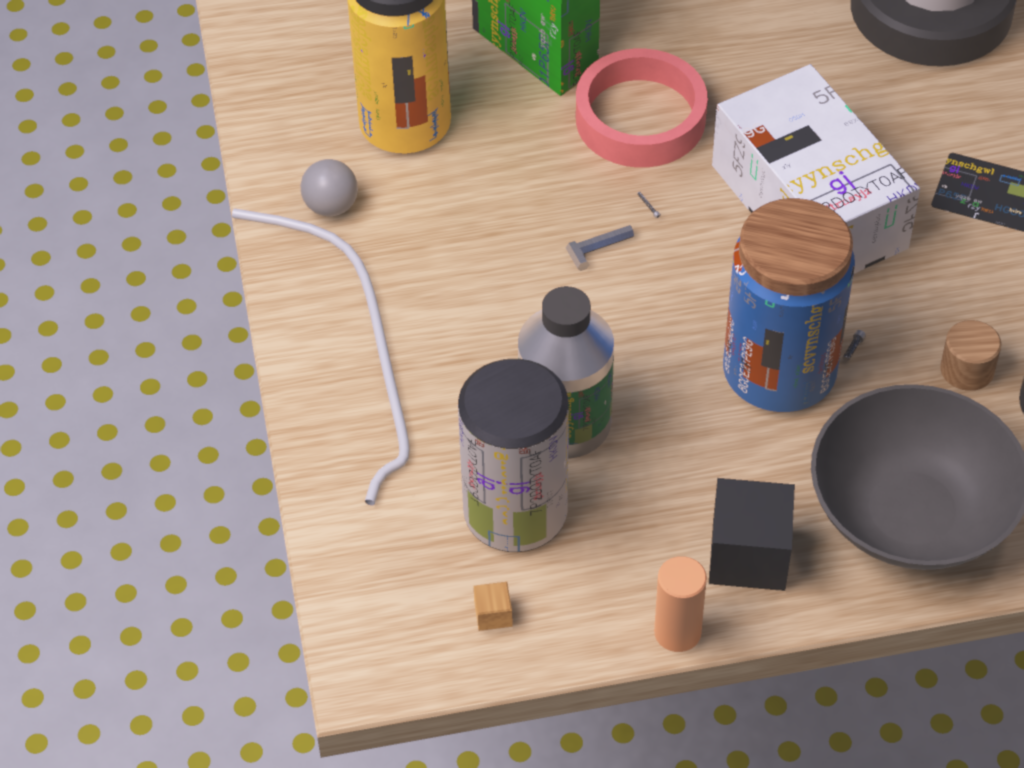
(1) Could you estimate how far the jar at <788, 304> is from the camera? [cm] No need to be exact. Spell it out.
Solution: one hundred forty-six centimetres
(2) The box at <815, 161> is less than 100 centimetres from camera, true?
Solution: no
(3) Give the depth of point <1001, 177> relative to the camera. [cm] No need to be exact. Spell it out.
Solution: one hundred sixty-eight centimetres
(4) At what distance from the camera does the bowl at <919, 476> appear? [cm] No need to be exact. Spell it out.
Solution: one hundred fifty-two centimetres
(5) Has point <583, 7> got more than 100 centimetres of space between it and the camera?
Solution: yes
